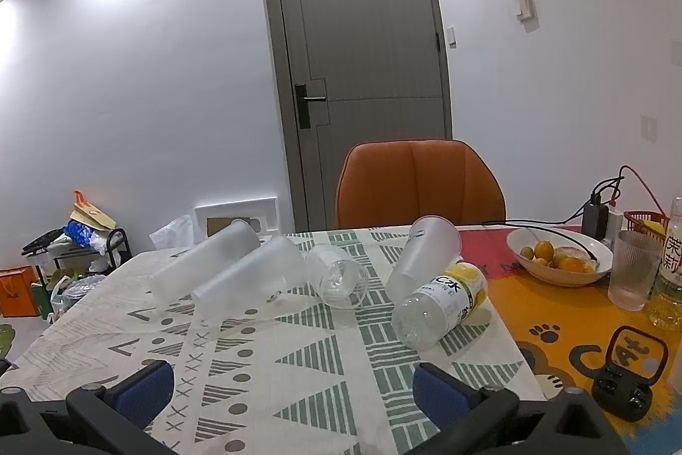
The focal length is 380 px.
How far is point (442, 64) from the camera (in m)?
1.611
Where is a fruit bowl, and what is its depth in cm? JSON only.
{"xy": [519, 239], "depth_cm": 56.1}
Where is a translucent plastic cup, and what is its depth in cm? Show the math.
Position in the image: (203, 261)
Opposite edges: (153, 295), (252, 229)
Size in pixels = √((252 − 153)² + (295 − 229)²) = 119 px
True size ≈ 19.0 cm
Distance from the camera = focal length × true size ÷ size in pixels = 380 × 19.0 ÷ 119 = 60.7 cm
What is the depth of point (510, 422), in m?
0.074
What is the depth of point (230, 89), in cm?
172.4
